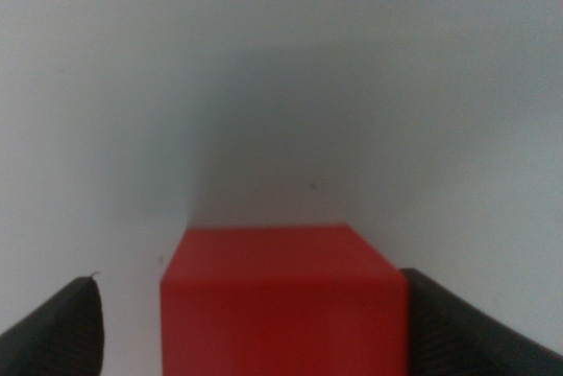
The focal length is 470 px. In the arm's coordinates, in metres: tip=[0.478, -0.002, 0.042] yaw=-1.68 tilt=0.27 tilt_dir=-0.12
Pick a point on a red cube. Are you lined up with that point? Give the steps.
Red cube: pixel (280, 303)
Where the gripper would land: (249, 304)
Offset right in the image ≈ 0.006 m
Offset up in the image ≈ 0.006 m
Image right, in the arm's axes = (cos(yaw), sin(yaw)) = (cos(-1.68), sin(-1.68)) = (-0.109, -0.994)
Image up, in the arm's axes = (-sin(yaw), cos(yaw)) = (0.994, -0.109)
Move = offset right × image right + offset up × image up = 0.006 × (-0.109, -0.994) + 0.006 × (0.994, -0.109) = (0.005, -0.007) m
New position = tip + move = (0.478, -0.002) + (0.005, -0.007) = (0.483, -0.009) m
Distance to move = √(0.005² + (-0.007)²) = 0.009 m
Lined up (within 0.02 m)? 0.009 < 0.02, so yes
